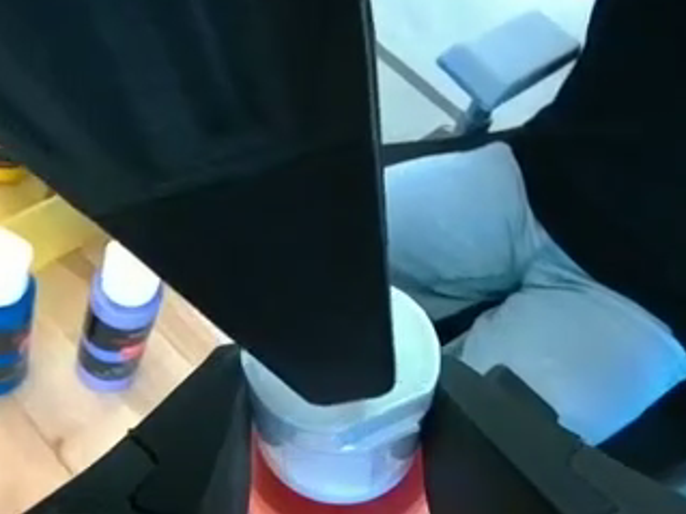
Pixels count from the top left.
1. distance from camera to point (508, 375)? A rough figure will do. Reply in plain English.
The camera is 420 mm from point (508, 375).
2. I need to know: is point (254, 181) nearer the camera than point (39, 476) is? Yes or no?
Yes.
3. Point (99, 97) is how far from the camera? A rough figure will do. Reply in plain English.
About 55 mm from the camera.
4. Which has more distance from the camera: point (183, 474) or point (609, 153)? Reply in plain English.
Point (609, 153) sits farther back.
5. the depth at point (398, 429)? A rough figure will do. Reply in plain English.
Depth: 92 mm.
